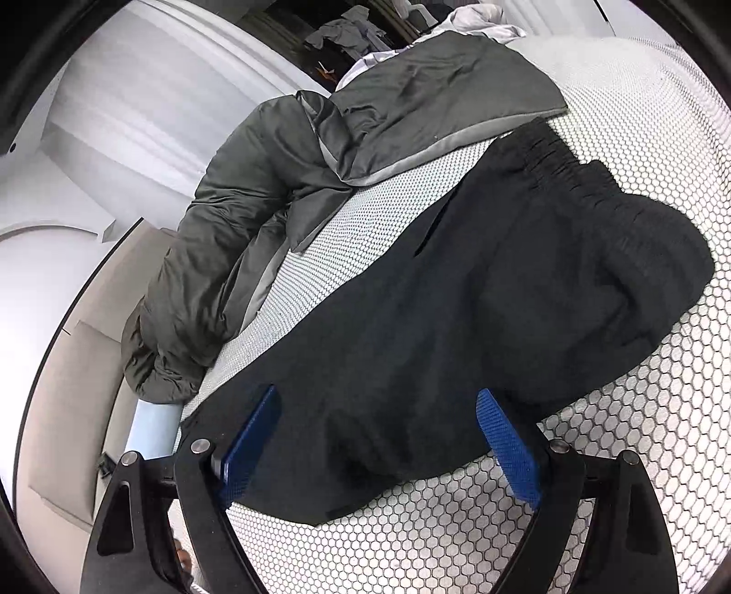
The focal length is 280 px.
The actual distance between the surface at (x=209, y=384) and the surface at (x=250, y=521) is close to 48.4 cm.
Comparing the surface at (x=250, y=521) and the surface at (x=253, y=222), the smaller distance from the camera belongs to the surface at (x=250, y=521).
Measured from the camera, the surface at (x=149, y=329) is 65.2 cm away.
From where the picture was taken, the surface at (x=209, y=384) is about 68.4 cm away.
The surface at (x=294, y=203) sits 64.8 cm from the camera.
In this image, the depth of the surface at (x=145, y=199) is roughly 138.1 cm.
